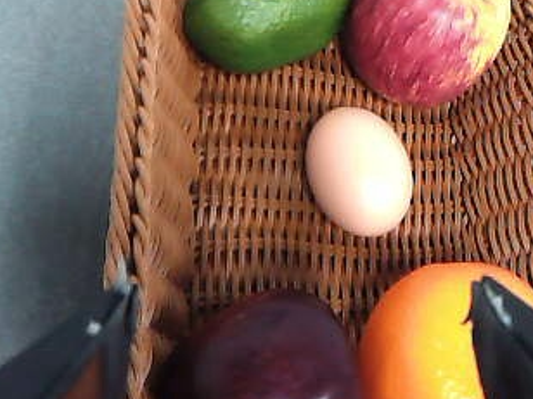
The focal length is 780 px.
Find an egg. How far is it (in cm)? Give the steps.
Pixel: (355, 158)
Opposite edges: (342, 107), (375, 236)
Size in the image = √((375 − 342)² + (236 − 107)²) = 133 px
Actual size ≈ 5.8 cm
Depth = focal length × actual size ÷ size in the image = 780 × 5.8 ÷ 133 = 34.0 cm
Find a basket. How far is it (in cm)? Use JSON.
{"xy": [213, 220], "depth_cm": 33.2}
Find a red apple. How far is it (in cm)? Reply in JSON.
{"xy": [433, 11], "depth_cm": 33.4}
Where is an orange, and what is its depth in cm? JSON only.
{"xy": [421, 382], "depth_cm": 26.8}
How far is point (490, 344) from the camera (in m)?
0.11
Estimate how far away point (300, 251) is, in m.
0.34
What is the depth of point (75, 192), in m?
0.33
